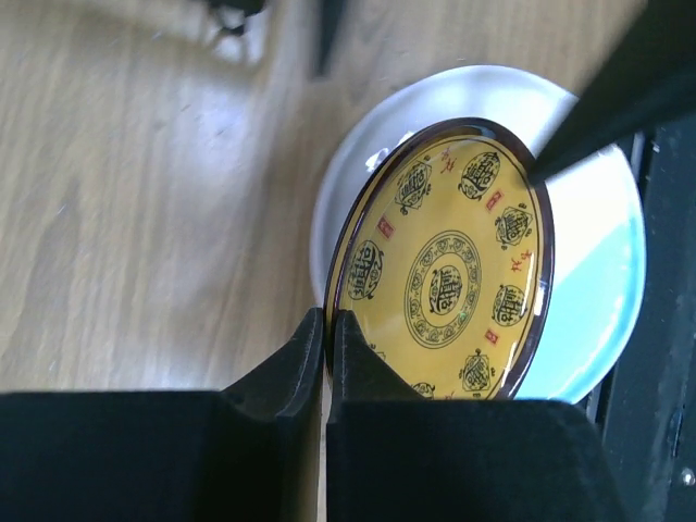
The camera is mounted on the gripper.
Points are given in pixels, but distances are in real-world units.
- the spot at column 257, row 40 to the spot at column 500, row 369 straight line: 21.4 centimeters
- the spot at column 510, row 189 range from camera: 20.1 centimeters
- foreground pick, the spot at column 298, row 311 vs the spot at column 442, row 343: the spot at column 442, row 343
- the spot at column 257, row 40 distance from lens: 22.7 centimeters
- distance from camera to the spot at column 237, row 419: 4.2 centimeters
- the spot at column 510, row 189 to the spot at column 237, row 419 straight line: 18.8 centimeters
